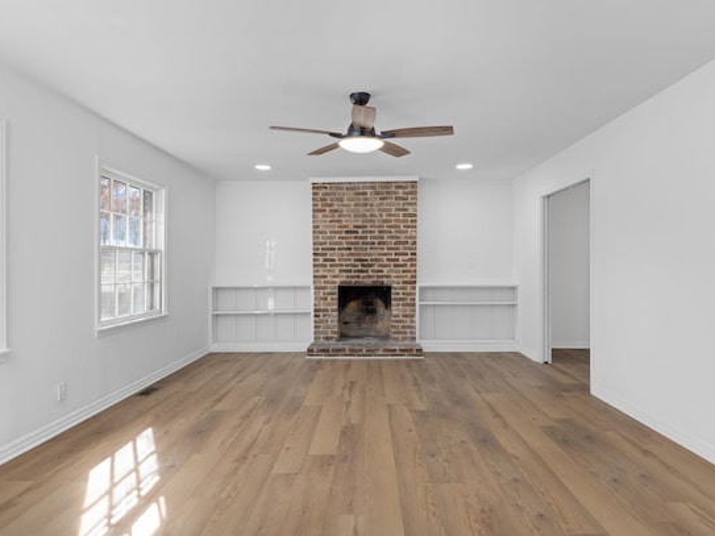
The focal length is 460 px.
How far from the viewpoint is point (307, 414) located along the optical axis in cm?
372

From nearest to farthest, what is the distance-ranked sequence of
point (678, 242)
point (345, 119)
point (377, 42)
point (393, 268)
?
1. point (377, 42)
2. point (678, 242)
3. point (345, 119)
4. point (393, 268)

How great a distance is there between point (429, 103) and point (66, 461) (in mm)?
3410

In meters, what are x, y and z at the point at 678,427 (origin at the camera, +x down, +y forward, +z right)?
(1.07, 3.04, 2.16)

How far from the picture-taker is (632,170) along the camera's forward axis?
3599 millimetres

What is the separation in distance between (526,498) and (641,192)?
97.7 inches

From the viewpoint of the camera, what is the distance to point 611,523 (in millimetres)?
2099

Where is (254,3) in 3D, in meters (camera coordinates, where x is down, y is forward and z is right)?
(-1.23, 2.15, -0.48)

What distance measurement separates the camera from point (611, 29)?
2.36m

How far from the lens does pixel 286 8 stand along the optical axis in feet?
7.20

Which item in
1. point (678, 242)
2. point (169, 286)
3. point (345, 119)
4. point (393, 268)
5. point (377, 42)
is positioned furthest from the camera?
point (393, 268)

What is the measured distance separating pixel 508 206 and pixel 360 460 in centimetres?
481

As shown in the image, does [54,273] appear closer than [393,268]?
Yes

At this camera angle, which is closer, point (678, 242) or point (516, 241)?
point (678, 242)

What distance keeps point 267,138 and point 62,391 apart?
2695mm

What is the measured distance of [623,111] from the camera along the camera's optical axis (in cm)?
361

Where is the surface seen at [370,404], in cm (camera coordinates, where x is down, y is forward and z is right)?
(118, 395, 11)

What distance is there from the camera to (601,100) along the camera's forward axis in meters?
3.37

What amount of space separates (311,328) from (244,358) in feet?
3.35

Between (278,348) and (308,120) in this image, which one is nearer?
(308,120)

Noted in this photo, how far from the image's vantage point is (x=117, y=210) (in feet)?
13.9

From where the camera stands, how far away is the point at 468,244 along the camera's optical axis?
6.57 m

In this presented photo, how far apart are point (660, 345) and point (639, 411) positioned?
1.91 feet
